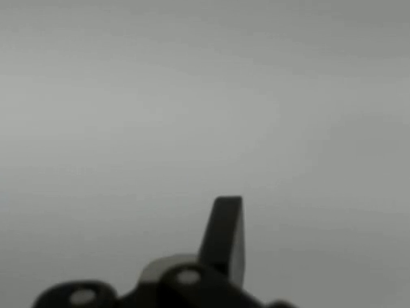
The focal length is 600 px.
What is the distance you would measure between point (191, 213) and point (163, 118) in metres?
0.08

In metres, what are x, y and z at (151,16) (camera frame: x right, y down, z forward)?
(-0.034, -0.090, 0.398)

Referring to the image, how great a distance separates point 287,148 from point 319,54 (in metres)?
0.07

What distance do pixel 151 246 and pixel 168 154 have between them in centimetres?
8.5

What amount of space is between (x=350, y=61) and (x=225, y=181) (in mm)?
128

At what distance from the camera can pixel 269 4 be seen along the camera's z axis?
37.0cm

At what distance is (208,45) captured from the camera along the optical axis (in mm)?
394

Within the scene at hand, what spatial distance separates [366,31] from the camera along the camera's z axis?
1.176 ft

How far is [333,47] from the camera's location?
0.37 meters

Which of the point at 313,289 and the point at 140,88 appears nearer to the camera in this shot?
the point at 140,88

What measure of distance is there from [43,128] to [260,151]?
16.3 centimetres

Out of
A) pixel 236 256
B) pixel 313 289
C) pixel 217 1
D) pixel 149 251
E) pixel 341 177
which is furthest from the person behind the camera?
pixel 149 251

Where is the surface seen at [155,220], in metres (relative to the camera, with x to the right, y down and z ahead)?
(-0.037, 0.051, 0.471)

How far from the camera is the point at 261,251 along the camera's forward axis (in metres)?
0.45

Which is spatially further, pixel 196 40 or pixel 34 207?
pixel 34 207

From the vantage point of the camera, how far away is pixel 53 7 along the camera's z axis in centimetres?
41.7

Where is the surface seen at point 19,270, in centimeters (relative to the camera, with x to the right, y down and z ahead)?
(-15.4, 9.9, 53.7)

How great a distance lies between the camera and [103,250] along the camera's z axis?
0.50 metres

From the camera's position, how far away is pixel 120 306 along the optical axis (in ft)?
0.38

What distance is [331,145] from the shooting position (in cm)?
39.9

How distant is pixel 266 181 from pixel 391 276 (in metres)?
0.12

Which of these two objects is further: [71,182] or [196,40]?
[71,182]

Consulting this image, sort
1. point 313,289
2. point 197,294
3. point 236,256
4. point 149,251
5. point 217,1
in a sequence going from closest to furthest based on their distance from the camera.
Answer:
point 197,294 → point 236,256 → point 217,1 → point 313,289 → point 149,251
